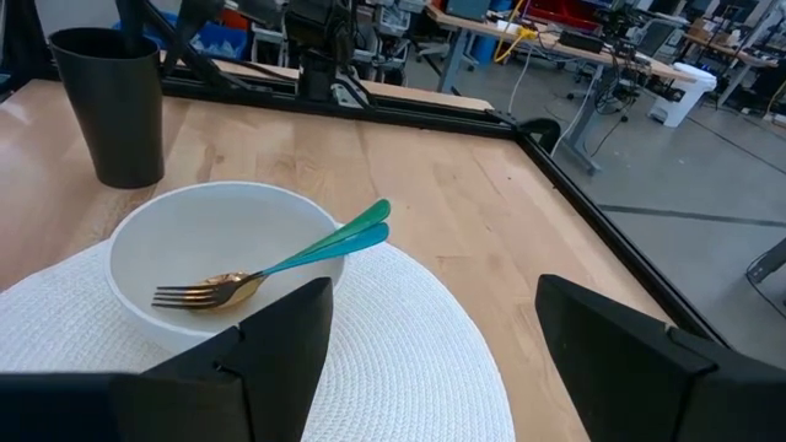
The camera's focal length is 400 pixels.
> From the camera's view, to reach the teal handle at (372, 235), which way must the bowl at (227, 226) travel horizontally?
right
> Going from the fork at (189, 296) to the bowl at (227, 226), what are the camera-frame left/right, up/down and forward/back distances?
right: 0.5 inches; up: 2.0 inches; forward: 1.3 inches
